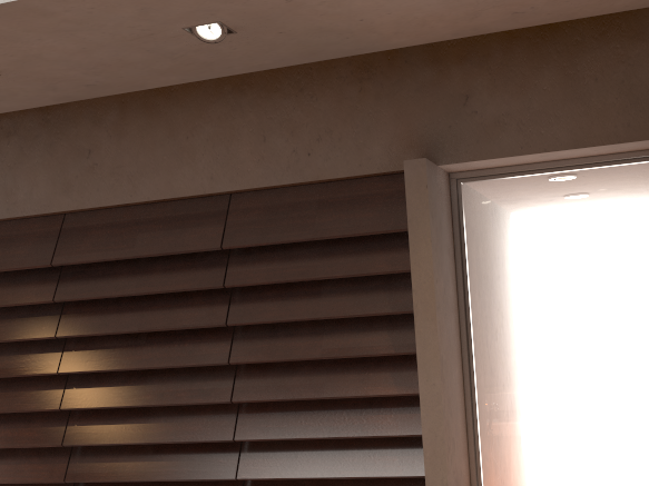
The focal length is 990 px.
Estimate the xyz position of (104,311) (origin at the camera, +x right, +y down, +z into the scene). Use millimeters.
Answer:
(-1149, 360, 5122)

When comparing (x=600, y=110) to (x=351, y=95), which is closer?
(x=600, y=110)

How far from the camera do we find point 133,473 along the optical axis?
4.96 metres

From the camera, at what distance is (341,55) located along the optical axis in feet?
14.8

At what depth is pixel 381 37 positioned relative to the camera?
4.27m

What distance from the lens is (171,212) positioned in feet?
16.7

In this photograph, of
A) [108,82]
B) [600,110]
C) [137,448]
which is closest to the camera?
[600,110]

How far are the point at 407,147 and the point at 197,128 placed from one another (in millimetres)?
1100

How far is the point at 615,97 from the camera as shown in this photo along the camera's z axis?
14.4 feet

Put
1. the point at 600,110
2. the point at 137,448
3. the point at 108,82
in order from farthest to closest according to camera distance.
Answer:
the point at 137,448 → the point at 108,82 → the point at 600,110

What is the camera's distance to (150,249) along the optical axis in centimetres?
500

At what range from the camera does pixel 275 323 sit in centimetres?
485

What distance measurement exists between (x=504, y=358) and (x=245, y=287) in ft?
4.33

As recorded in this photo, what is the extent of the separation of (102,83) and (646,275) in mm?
2679

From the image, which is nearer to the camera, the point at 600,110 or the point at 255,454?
the point at 600,110

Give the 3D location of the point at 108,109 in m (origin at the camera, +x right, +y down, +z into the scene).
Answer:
(-1.13, -0.69, 5.21)

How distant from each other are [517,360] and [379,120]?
1.32 meters

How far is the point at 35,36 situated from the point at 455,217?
2.10 m

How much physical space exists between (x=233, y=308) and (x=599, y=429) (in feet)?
6.05

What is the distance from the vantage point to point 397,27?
4.15 metres

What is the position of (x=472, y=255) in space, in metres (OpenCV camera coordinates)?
(0.72, 0.06, 4.82)

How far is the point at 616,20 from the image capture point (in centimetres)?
440

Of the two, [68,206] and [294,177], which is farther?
[68,206]
